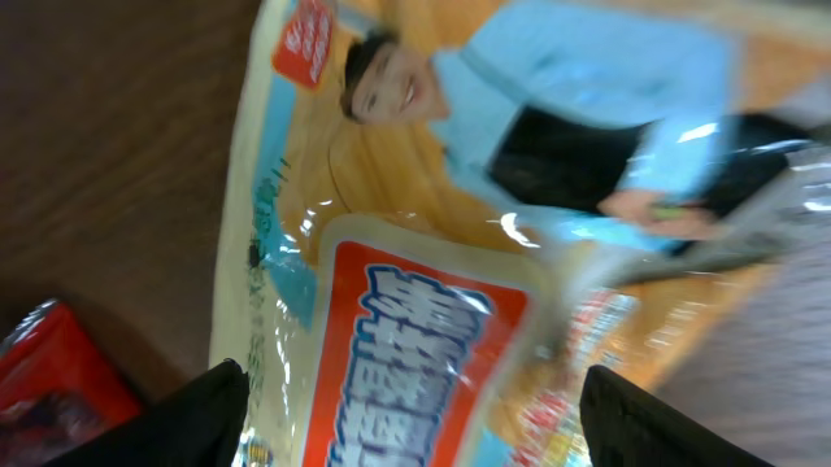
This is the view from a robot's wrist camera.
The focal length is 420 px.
Input: Which way should the wrist camera pan, right or left, to push the red snack bag located at [68, 400] out of the image soonest?
Output: right
Input: If the gripper is at the image centre, which way, left or right, must it move in the image to reach the red snack bag located at [68, 400]?
Output: left
